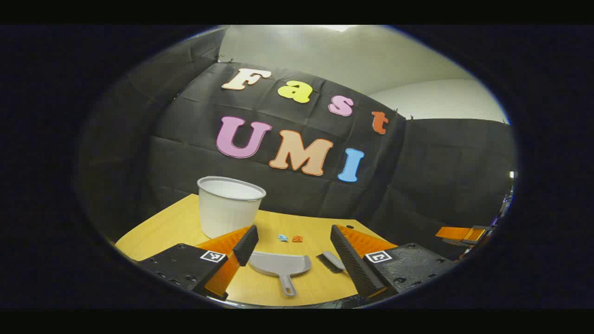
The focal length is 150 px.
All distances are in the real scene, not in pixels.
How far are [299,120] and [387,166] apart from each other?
0.782 metres

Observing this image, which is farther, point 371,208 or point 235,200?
point 371,208

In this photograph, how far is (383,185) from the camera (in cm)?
101.8

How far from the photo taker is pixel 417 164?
888mm

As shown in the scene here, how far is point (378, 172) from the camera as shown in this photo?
39.71 inches

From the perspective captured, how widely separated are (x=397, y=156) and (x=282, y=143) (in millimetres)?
922

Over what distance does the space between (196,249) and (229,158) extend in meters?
0.757

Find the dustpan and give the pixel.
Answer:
(280, 265)

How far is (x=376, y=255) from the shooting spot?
66 millimetres

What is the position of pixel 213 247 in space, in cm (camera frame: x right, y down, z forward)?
(-6.2, 6.7, 8.4)

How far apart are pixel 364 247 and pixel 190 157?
2.934 ft

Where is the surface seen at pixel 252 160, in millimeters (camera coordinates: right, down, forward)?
(-244, -56, 797)

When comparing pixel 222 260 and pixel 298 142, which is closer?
pixel 222 260

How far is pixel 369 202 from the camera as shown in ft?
3.360

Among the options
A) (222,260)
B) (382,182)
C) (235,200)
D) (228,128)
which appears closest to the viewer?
(222,260)

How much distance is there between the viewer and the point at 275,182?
0.849 metres

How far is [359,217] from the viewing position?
1034 millimetres

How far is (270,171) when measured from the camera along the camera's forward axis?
83.3 centimetres
